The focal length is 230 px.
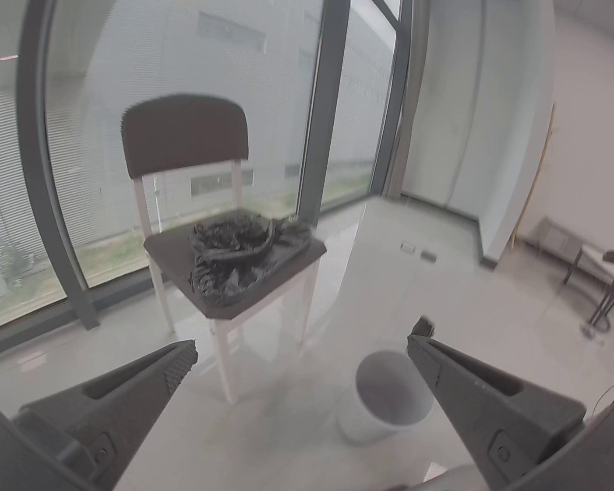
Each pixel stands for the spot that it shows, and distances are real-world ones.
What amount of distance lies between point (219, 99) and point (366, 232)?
147.5 centimetres

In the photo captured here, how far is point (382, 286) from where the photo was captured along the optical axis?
1220 millimetres

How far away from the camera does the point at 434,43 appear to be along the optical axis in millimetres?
1931

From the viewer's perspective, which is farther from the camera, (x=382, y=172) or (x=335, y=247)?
(x=382, y=172)

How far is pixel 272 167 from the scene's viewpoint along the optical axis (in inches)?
53.94

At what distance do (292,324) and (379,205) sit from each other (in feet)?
6.496

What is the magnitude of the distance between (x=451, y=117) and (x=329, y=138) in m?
1.953

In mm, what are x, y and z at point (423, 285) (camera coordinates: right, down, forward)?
(700, 244, 1279)

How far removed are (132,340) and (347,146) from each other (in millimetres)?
2086

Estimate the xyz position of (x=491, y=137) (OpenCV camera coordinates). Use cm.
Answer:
(217.4, -121.3, 204.8)

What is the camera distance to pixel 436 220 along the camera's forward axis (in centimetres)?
236.6

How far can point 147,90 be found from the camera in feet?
2.075

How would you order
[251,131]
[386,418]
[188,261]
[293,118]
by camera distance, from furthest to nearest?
[293,118] > [251,131] > [386,418] > [188,261]

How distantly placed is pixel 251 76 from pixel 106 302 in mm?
1270

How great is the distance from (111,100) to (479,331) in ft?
6.260

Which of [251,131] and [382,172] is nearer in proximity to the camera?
[251,131]

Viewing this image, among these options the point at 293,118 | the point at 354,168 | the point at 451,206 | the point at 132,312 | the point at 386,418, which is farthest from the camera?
the point at 451,206

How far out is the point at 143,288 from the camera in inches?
34.56

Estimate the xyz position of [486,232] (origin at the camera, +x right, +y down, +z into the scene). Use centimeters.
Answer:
(166.4, -9.9, 178.3)

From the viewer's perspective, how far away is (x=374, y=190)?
2.843 metres

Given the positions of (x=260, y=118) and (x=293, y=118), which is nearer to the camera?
(x=260, y=118)

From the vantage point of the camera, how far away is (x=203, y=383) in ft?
2.062

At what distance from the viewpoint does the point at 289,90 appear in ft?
3.918
